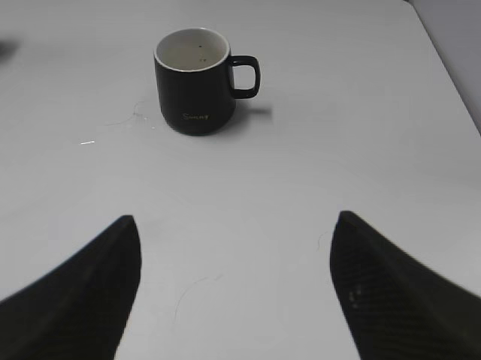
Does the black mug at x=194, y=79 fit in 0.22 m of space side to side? Yes
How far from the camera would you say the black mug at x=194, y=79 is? 0.368 m
